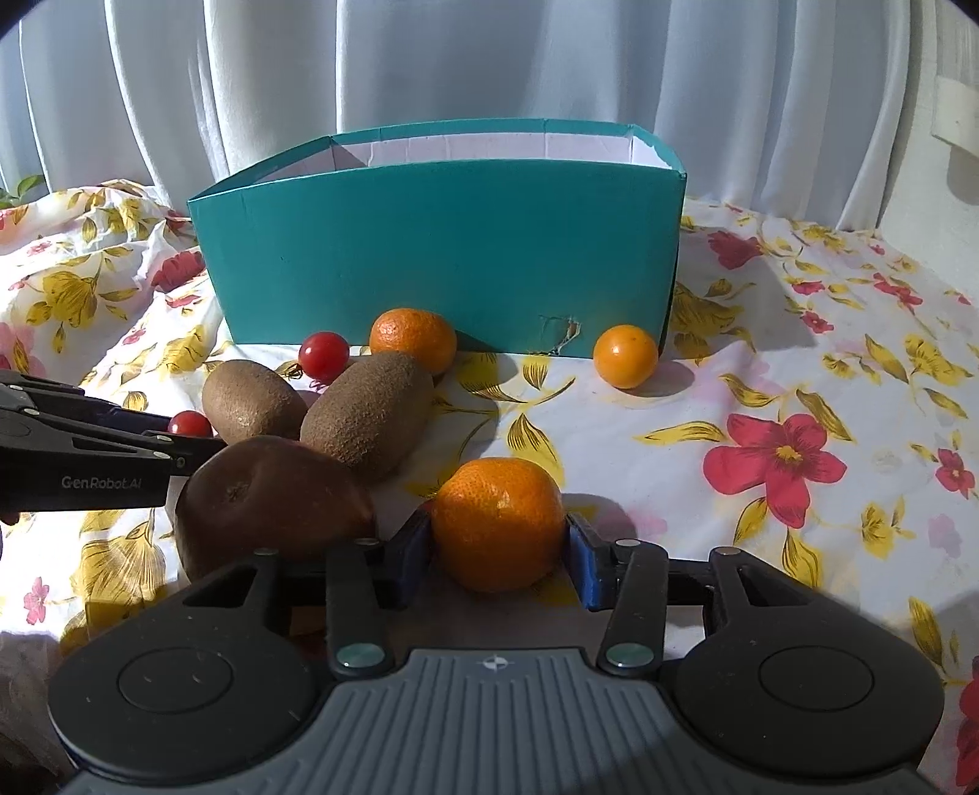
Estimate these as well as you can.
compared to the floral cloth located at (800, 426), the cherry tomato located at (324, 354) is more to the left in this shot.
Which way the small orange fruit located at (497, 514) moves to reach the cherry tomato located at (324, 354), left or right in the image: left.
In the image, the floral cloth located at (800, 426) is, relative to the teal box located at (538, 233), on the right.
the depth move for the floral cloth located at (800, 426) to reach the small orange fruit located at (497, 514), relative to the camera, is closer
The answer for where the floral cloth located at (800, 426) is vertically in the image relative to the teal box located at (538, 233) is down.
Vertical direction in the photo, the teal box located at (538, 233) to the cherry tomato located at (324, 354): down.
